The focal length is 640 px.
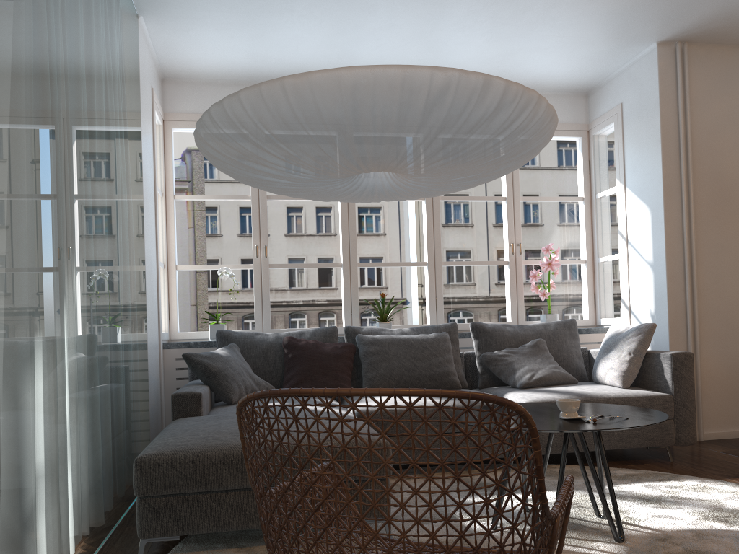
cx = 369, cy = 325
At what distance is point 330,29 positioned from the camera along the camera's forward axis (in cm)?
410

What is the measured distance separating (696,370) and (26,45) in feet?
14.2

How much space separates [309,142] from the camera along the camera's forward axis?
7.21 ft

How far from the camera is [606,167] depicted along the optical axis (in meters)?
29.7

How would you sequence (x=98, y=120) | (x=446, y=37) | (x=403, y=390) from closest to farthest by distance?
(x=403, y=390) < (x=98, y=120) < (x=446, y=37)

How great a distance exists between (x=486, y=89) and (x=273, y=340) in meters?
2.59

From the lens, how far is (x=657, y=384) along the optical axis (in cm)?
393

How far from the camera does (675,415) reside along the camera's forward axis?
380cm

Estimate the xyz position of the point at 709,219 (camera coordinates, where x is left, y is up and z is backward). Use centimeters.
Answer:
(-239, 74, -450)

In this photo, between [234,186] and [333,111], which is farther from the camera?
[234,186]

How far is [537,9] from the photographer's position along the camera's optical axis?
3941mm

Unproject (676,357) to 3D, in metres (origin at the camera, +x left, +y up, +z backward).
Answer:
(-1.83, -0.19, -3.81)

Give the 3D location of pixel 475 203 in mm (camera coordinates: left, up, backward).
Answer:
(-9046, 10374, -54604)

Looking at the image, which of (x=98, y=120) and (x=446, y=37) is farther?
(x=446, y=37)

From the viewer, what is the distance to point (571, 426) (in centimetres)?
224

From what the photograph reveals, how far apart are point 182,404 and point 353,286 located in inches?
81.1

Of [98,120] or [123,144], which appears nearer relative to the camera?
[98,120]

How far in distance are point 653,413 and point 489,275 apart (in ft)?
173

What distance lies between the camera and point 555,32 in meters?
4.25

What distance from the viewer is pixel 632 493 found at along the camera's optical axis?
10.1ft

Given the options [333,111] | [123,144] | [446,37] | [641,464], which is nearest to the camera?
[333,111]

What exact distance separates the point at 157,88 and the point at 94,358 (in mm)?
2757

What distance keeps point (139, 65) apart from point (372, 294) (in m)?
55.1
